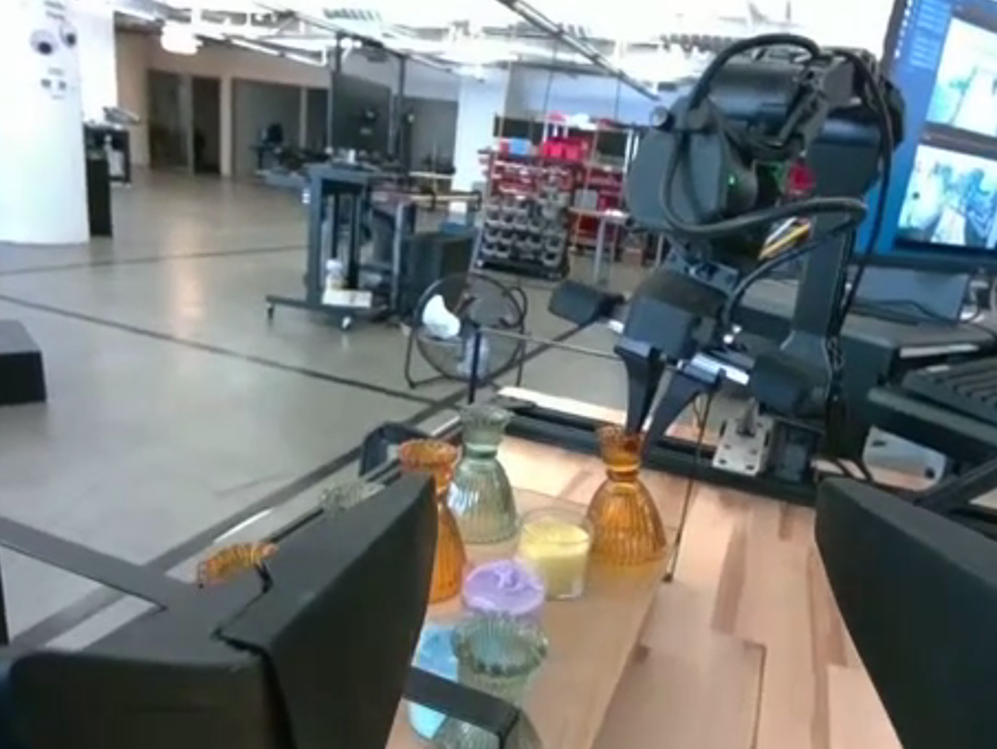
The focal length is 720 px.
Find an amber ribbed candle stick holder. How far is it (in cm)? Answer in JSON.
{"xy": [425, 454], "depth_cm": 45.0}
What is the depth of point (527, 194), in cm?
324.9
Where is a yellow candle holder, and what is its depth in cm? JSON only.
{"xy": [553, 543], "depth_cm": 46.3}
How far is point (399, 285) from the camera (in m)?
2.818
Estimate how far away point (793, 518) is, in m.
0.660
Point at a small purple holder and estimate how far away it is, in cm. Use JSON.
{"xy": [505, 591], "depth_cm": 37.2}
